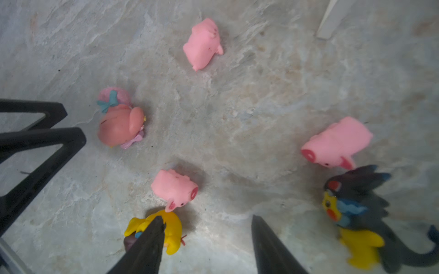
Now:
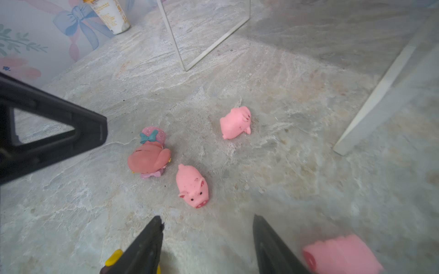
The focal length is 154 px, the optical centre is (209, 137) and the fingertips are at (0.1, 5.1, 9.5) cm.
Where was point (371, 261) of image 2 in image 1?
[364, 133]
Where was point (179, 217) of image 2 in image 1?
[178, 168]
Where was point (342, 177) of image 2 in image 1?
[329, 64]
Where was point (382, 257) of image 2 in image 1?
[370, 126]
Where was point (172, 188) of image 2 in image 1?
[160, 146]
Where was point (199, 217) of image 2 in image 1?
[197, 161]
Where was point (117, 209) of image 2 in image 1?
[114, 186]
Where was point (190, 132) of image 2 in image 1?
[155, 78]
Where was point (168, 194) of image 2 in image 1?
[159, 152]
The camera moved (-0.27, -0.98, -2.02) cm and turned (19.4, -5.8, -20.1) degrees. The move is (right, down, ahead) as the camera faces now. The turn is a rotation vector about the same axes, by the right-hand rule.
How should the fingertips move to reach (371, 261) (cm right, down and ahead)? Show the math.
In image 1: (364, 133)
Lens distortion: small
Corrected for the turn = (364, 133) rotated by (-19.4, 5.8, 20.1) degrees = (402, 262)
Shift in x = 402 − 371 = 31 px
Pixels from centre = 402 − 209 = 193 px
Depth = (focal length × move right − pixels from centre × move ahead) / shift = (154 × (-0.27) − 193 × (-2.02)) / 31 = (-41.58 − (-389.86)) / 31 = 348.28 / 31 = 11.2 cm
Right of the camera ≈ 11.8 cm
Down from the camera ≈ 8.4 cm
From the fingertips = (right, down, depth) − fingertips = (11.8, 8.4, 11.2) − (0.1, 5.1, 9.5) = (11.7, 3.3, 1.7) cm
Is that point where the fingertips would close? no
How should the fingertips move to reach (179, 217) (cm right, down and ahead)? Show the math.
In image 1: (178, 168)
Lens distortion: small
Corrected for the turn = (178, 168) rotated by (-19.4, 5.8, 20.1) degrees = (172, 214)
Shift in x = 172 − 179 = -7 px, too small to triangulate
Estimated depth ≈ 18.1 cm
Right of the camera ≈ -3.6 cm
Down from the camera ≈ 8.8 cm
From the fingertips = (right, down, depth) − fingertips = (-3.6, 8.8, 18.1) − (0.1, 5.1, 9.5) = (-3.7, 3.7, 8.6) cm
Is that point where the fingertips would close? no
